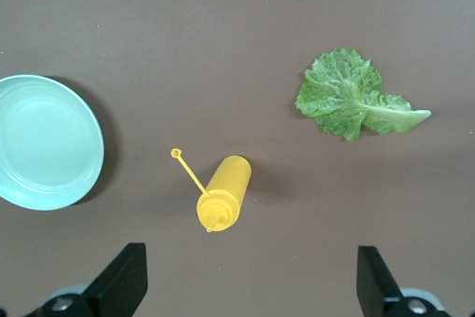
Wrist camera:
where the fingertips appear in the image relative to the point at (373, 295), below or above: above
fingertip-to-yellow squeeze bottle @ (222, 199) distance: 228 mm
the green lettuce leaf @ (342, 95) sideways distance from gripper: right: 100 mm
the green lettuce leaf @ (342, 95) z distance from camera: 491 mm
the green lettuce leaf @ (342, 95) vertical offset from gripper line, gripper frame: up: 58 mm
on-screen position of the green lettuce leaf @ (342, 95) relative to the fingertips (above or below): above
